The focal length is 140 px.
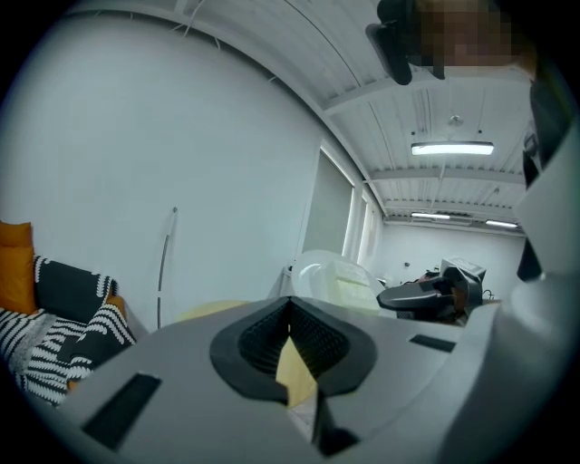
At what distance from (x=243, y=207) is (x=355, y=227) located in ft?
6.278

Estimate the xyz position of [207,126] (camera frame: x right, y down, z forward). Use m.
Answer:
(-0.566, -0.716, 0.712)

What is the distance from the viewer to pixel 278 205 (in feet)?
3.774

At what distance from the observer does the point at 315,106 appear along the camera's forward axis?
1209mm

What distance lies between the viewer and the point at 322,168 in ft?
5.281

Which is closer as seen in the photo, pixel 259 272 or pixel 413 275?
pixel 259 272

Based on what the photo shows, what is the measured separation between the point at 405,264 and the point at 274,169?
3970 mm

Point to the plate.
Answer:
[331, 277]

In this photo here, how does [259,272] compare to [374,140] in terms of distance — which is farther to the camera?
[374,140]

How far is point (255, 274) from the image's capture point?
104.7 cm

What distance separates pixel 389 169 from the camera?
203.9cm

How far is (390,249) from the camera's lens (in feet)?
10.756

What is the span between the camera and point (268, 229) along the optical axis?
3.616ft

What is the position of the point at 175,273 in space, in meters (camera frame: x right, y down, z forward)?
(-0.705, 0.259, 0.676)

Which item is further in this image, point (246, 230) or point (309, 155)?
point (309, 155)

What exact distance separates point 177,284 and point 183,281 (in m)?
0.044

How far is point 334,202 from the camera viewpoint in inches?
71.26

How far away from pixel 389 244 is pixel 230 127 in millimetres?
4204
